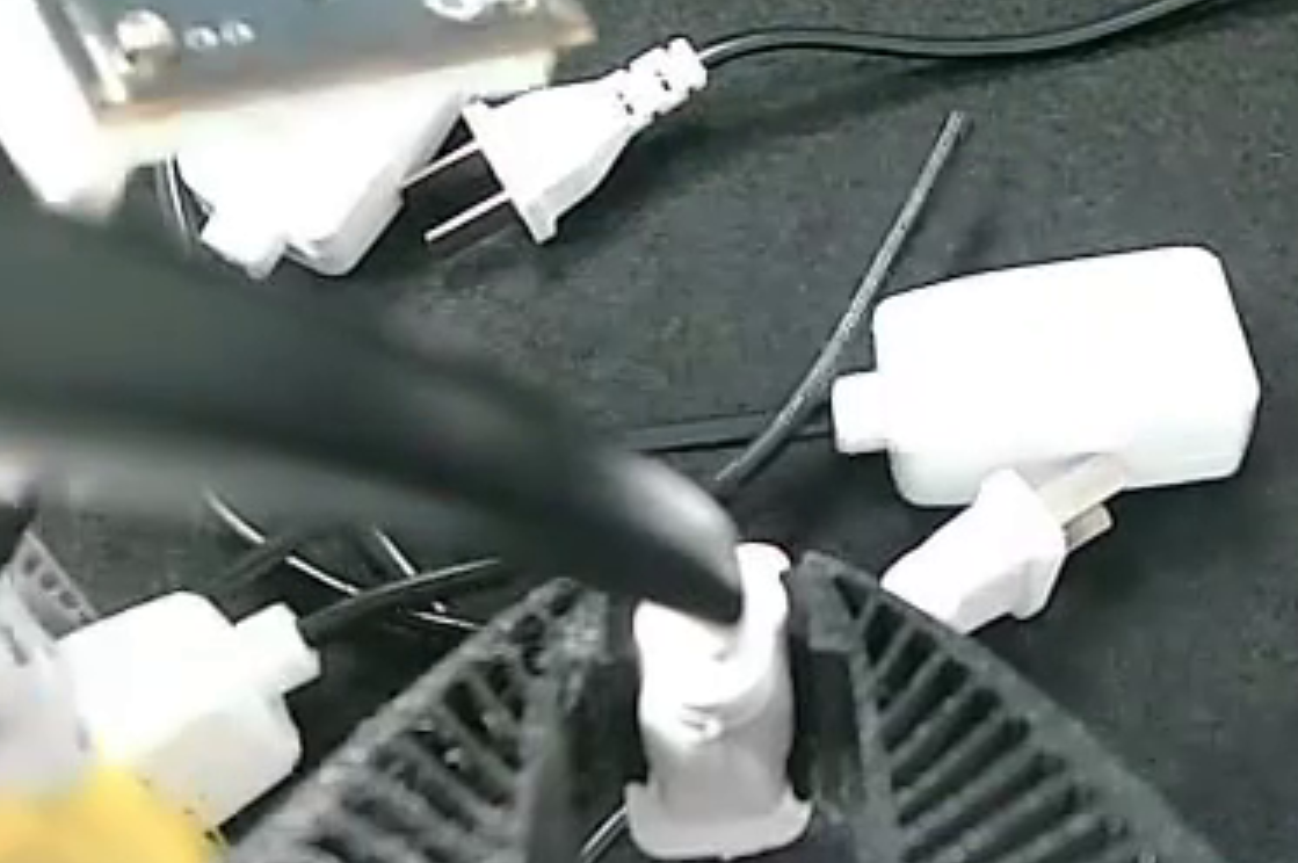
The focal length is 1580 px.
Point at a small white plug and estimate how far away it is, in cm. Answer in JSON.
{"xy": [993, 561], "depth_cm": 20.5}
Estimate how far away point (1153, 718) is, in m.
0.207
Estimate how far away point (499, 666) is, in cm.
11.7
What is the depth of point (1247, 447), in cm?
21.8
